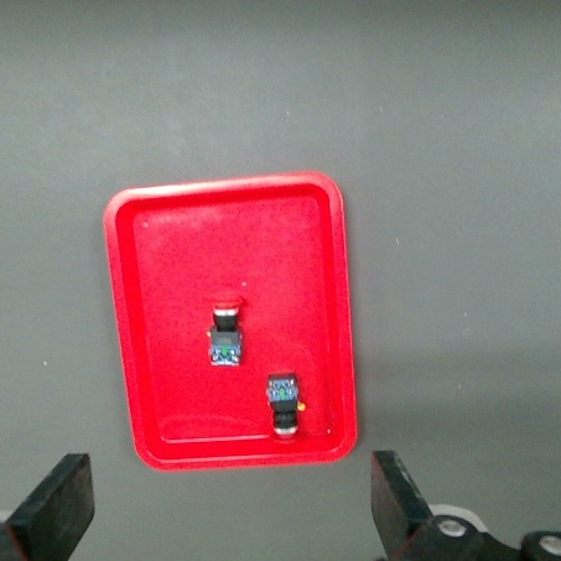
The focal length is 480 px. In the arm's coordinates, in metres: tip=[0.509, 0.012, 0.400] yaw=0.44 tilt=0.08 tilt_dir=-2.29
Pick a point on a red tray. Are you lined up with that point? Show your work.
Red tray: at (173, 271)
Where the gripper would land: (279, 314)
Gap right in the image ≈ -0.123 m
Gap up in the image ≈ 0.053 m
Image right, in the arm's axes = (cos(yaw), sin(yaw)) = (cos(0.44), sin(0.44)) = (0.905, 0.426)
Image up, in the arm's axes = (-sin(yaw), cos(yaw)) = (-0.426, 0.905)
Move = gap right * image right + gap up * image up = -0.123 * (0.905, 0.426) + 0.053 * (-0.426, 0.905) = (-0.134, -0.004) m
Goal = tip + move = (0.509, 0.012) + (-0.134, -0.004) = (0.375, 0.008) m
Length of the move = sqrt((-0.134)^2 + (-0.004)^2) = 0.134 m
Lined up (within 0.02 m)? 0.134 >= 0.02, so no
